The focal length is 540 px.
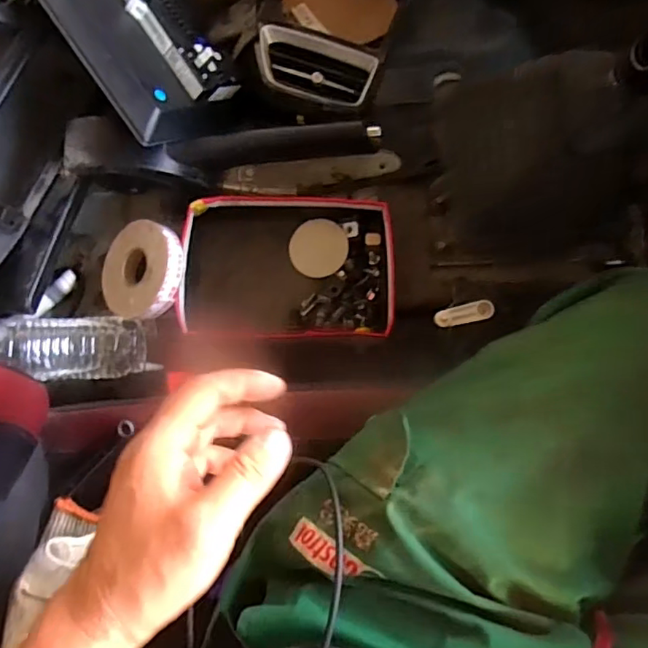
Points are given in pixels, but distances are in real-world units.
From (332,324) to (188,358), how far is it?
6.46 inches

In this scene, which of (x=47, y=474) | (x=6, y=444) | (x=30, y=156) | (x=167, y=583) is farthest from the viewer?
(x=30, y=156)

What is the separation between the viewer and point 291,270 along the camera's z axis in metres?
0.589

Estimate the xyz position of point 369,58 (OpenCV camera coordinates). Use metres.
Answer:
(0.047, -0.278, 0.571)

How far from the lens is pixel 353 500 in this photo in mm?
383

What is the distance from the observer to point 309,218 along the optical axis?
0.588m

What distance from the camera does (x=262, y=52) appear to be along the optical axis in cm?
57.1

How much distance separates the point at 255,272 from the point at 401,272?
158 mm

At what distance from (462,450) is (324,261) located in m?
0.277

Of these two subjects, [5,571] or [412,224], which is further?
[412,224]

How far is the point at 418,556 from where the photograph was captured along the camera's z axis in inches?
13.93

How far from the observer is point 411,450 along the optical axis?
38.0 centimetres

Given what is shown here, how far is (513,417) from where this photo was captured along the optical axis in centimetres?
37.5

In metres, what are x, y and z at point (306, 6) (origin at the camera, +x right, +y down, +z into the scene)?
(-0.023, -0.422, 0.723)

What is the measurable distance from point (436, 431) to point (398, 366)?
7.72 inches

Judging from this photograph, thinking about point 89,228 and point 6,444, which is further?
point 89,228

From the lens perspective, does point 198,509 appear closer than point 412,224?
Yes

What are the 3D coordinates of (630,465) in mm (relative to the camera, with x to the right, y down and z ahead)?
(209, 97, 371)

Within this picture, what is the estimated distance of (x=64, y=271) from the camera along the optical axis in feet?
1.968

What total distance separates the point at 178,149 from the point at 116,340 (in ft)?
0.655

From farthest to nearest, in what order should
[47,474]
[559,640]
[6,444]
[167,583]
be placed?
[47,474] → [6,444] → [559,640] → [167,583]

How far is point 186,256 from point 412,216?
247mm

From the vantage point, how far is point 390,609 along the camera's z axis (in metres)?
0.369
